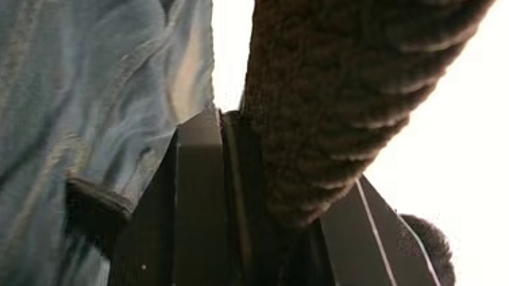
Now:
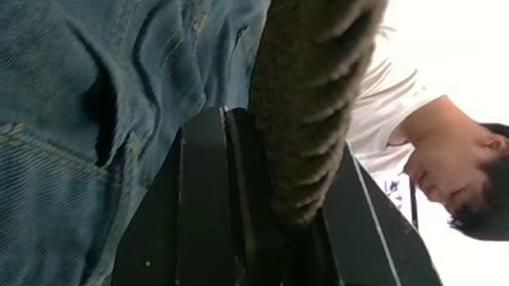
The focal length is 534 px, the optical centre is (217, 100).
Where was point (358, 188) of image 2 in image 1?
on the gripper
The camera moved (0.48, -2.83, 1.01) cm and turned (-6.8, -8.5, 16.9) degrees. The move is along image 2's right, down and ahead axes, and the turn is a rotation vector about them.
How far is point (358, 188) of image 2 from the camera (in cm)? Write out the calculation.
Same point in image 1: it moves with the camera, so can't triangulate
Depth by eye ≈ 6.8 cm
